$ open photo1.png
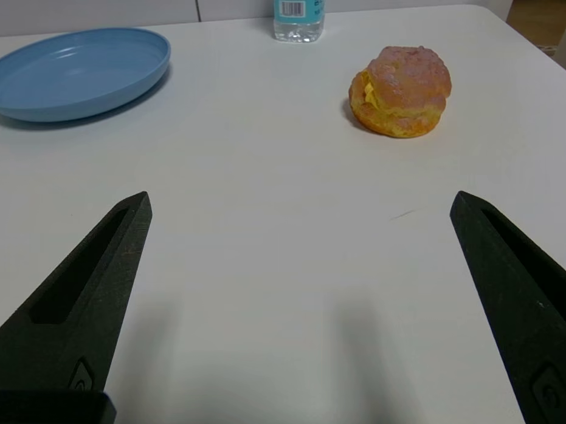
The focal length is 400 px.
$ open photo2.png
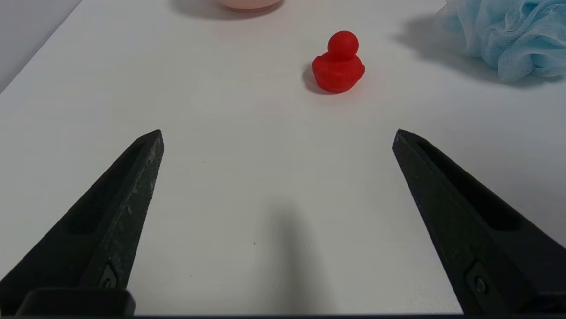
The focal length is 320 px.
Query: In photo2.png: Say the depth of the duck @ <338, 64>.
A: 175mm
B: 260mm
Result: B: 260mm
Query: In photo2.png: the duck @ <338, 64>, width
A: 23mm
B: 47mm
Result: B: 47mm
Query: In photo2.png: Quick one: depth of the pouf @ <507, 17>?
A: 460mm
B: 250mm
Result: B: 250mm
